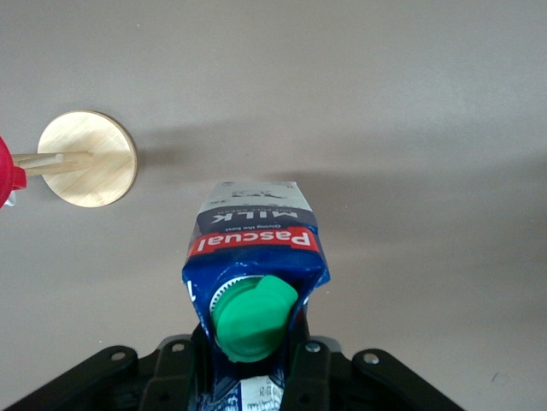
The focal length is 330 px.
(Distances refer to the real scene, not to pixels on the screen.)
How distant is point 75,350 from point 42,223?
19.8cm

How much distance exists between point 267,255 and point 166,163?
349mm

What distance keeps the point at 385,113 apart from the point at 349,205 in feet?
0.43

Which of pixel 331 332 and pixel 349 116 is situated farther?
pixel 331 332

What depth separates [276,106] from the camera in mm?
433

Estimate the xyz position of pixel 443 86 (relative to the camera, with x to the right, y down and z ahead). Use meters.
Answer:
(0.220, -0.162, 0.434)

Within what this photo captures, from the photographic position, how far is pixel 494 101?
0.44 m

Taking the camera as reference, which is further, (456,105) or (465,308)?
(465,308)

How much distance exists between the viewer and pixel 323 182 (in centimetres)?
45.4

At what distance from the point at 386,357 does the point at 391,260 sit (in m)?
0.39

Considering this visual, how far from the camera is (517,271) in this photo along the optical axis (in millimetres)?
489

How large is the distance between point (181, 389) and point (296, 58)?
16.35 inches

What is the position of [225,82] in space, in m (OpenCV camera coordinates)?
(-0.066, -0.163, 0.425)

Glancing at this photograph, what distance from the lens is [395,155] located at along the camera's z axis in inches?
17.71

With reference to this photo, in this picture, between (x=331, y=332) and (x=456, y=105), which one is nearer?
(x=456, y=105)

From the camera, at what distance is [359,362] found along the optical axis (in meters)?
0.11

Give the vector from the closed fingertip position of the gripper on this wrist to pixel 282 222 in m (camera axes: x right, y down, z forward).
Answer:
(0.013, -0.056, 0.003)

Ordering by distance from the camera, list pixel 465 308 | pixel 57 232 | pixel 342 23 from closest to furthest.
pixel 342 23 → pixel 57 232 → pixel 465 308

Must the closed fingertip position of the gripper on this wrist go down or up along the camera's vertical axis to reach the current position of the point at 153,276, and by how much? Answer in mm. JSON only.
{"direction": "down", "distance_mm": 34}

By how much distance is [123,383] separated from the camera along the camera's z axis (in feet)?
0.34

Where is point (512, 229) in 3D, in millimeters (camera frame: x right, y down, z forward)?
(342, 29, 476)

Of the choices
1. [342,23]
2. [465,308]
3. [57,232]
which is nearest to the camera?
[342,23]

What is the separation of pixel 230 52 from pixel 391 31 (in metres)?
0.21

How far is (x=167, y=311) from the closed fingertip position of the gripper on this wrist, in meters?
0.36

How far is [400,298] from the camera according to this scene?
19.35 inches

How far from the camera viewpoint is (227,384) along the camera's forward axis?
13.2 centimetres

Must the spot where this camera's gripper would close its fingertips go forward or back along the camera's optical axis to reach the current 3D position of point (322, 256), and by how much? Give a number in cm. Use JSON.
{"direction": "back", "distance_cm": 2.2}
